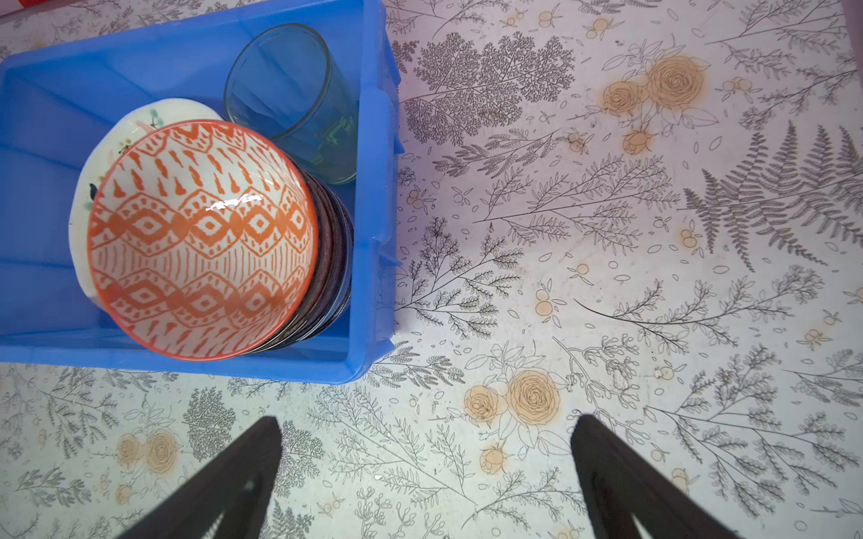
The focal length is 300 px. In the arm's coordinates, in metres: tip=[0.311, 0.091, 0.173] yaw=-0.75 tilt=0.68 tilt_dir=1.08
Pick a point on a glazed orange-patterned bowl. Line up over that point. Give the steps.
Glazed orange-patterned bowl: at (202, 227)
Spot straight below the gripper: (463, 365)
Offset right in the image ≈ -0.160 m
Offset up in the image ≈ 0.091 m
Image right, in the arm's axes = (cos(yaw), sin(yaw)) = (cos(-0.75), sin(-0.75)) = (0.732, -0.682)
Image up, in the arm's axes = (-sin(yaw), cos(yaw)) = (0.682, 0.732)
Move = offset right × image right + offset up × image up = -0.160 × (0.732, -0.682) + 0.091 × (0.682, 0.732) = (-0.055, 0.176) m
Goal = tip + move = (0.311, 0.091) + (-0.055, 0.176) = (0.256, 0.267) m
Distance to move = √((-0.055)² + 0.176²) = 0.184 m
Lined up before the move (within 0.02 m)? 0.184 ≥ 0.02, so no
